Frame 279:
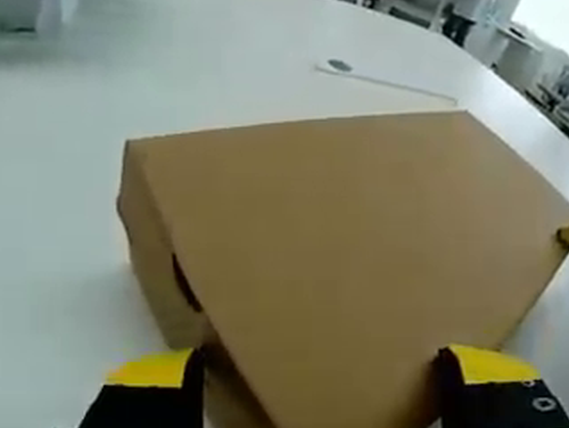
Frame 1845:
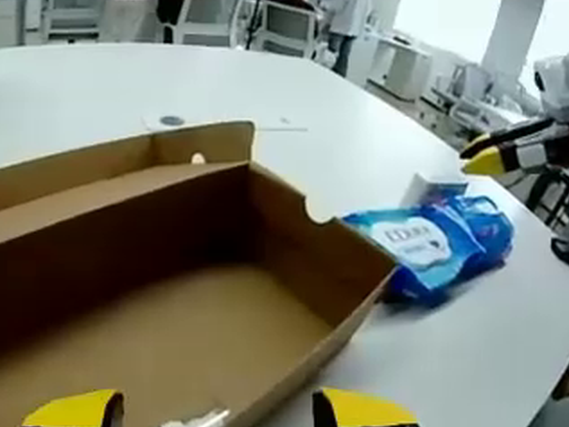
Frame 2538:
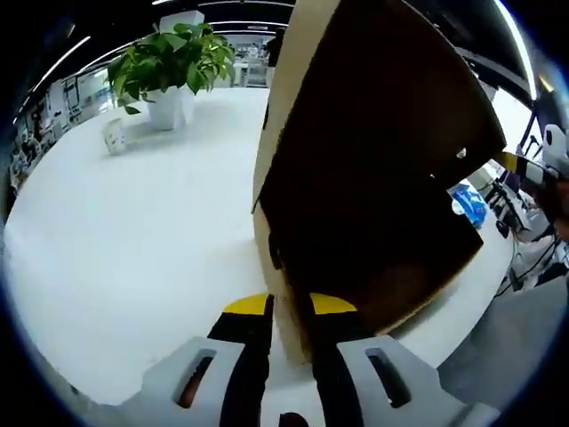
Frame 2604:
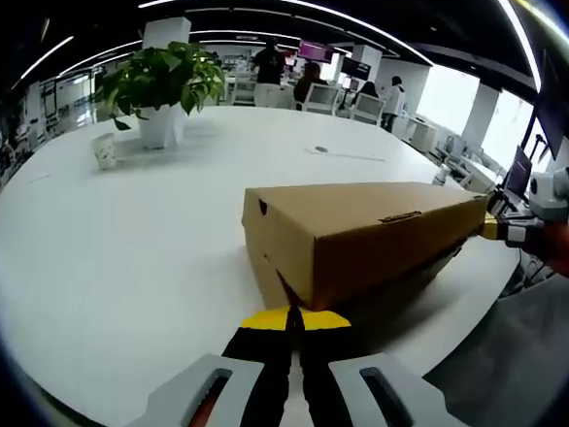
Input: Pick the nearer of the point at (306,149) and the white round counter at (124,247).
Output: The white round counter at (124,247)
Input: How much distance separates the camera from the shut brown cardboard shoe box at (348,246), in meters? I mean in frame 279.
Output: 0.139 m
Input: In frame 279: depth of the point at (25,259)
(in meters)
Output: 0.192 m
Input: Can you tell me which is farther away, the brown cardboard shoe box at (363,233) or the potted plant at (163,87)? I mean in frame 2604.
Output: The potted plant
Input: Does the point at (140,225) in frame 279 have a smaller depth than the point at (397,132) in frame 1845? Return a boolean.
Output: True
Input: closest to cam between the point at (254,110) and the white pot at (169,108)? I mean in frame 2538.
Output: The white pot at (169,108)
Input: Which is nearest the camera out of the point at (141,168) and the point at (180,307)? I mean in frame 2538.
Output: The point at (180,307)
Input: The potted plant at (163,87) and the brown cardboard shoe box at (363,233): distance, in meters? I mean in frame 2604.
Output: 0.503 m
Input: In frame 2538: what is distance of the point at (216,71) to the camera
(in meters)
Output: 0.379 m
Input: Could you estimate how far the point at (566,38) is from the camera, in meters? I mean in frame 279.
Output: 3.672 m
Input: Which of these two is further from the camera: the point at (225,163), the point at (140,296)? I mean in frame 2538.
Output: The point at (225,163)
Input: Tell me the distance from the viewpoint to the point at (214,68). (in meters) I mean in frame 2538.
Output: 0.364 m
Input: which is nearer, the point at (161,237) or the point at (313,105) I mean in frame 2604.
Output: The point at (161,237)
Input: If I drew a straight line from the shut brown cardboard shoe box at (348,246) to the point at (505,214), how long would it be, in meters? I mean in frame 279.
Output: 0.113 m
